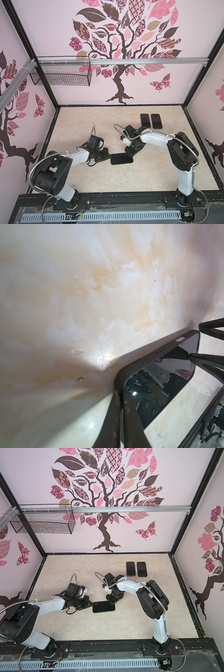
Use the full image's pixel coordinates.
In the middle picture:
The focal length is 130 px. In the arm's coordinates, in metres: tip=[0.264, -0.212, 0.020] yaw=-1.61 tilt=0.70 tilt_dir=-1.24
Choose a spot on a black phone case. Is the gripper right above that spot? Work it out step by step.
Black phone case: pixel (144, 360)
Spot straight below the gripper: (110, 393)
Error right in the picture ≈ 0.033 m
Error up in the picture ≈ 0.020 m
Picture right, in the arm's axes = (cos(yaw), sin(yaw)) = (cos(-1.61), sin(-1.61)) = (-0.039, -0.999)
Picture up, in the arm's axes = (-sin(yaw), cos(yaw)) = (0.999, -0.039)
Move = error right × picture right + error up × picture up = 0.033 × (-0.039, -0.999) + 0.020 × (0.999, -0.039) = (0.019, -0.034) m
New position = tip + move = (0.264, -0.212) + (0.019, -0.034) = (0.283, -0.246) m
Distance to move = √(0.019² + (-0.034)²) = 0.039 m
Lined up (within 0.02 m)? 0.039 ≥ 0.02, so no
